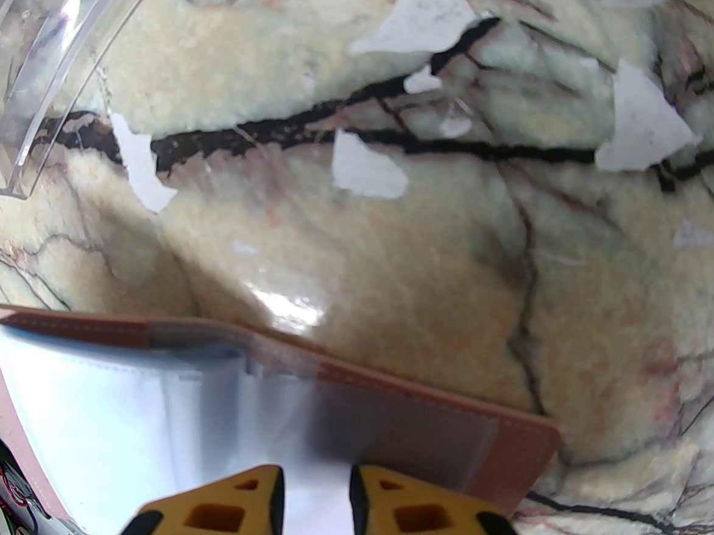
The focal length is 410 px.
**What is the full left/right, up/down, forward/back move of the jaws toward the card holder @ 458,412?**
right: 0.026 m, up: 0.018 m, back: 0.005 m

